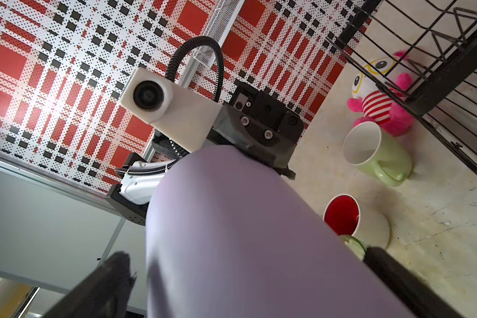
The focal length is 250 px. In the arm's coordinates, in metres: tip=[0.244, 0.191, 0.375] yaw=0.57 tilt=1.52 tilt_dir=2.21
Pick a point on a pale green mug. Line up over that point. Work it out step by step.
Pale green mug: at (377, 154)
Going straight down, the gripper lands at: (245, 271)
Error right in the image: about 0.002 m
Error up in the image: about 0.275 m
Image right, in the arm's axes = (cos(yaw), sin(yaw)) = (cos(0.57), sin(0.57)) = (0.842, 0.540)
Image up, in the arm's axes = (-sin(yaw), cos(yaw)) = (-0.540, 0.842)
Move = error right * image right + error up * image up = 0.002 * (0.842, 0.540) + 0.275 * (-0.540, 0.842) = (-0.147, 0.233) m
Goal = tip + move = (0.244, 0.191) + (-0.147, 0.233) = (0.097, 0.424) m
Length of the move = sqrt((-0.147)^2 + 0.233^2) = 0.275 m
Lined up already (within 0.02 m)? 0.275 >= 0.02, so no
